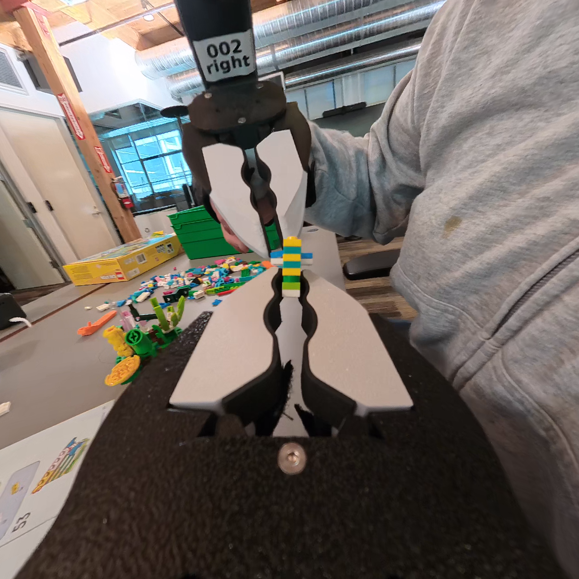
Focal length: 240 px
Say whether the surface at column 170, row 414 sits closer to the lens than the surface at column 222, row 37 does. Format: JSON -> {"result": true}
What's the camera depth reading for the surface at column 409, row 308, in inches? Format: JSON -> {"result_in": 59.9}
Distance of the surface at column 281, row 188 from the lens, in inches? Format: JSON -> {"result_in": 6.0}
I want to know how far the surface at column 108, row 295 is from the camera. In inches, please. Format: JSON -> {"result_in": 21.3}
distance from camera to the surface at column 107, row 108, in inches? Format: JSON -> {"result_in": 155.6}
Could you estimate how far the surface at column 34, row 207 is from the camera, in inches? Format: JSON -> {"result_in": 135.7}
